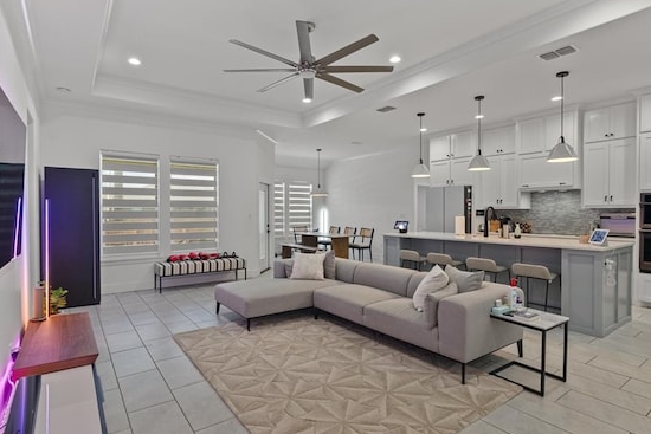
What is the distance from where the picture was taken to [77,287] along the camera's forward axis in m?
5.12

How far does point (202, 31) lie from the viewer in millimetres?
3854

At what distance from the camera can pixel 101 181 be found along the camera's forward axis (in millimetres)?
5797

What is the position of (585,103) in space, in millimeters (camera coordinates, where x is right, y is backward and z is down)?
(4028, -5780, -1763)

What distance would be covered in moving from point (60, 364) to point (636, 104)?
728 centimetres

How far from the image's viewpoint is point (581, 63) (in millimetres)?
4246

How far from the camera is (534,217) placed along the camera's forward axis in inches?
263

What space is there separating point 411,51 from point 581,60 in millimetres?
1878

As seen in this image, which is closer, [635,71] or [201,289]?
[635,71]

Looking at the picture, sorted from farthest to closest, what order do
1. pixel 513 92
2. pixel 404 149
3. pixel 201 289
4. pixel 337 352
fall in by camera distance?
1. pixel 404 149
2. pixel 201 289
3. pixel 513 92
4. pixel 337 352

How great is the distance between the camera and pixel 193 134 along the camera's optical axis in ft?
21.9

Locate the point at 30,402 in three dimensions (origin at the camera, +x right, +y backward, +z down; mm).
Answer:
(-1790, -2158, 1126)

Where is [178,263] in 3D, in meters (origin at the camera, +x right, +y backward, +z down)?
(-2.50, -6.12, 0.78)

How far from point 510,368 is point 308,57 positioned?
11.0 feet

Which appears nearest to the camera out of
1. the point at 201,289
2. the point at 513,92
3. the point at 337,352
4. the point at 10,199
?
the point at 10,199

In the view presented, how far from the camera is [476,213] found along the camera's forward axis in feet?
23.9

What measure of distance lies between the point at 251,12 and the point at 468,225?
5345 mm

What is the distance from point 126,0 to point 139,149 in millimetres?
3241

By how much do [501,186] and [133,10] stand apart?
20.6ft

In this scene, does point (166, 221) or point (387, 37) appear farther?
point (166, 221)

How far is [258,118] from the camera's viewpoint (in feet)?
21.9

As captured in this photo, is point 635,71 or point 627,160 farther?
point 627,160

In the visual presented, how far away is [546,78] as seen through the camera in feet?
15.4
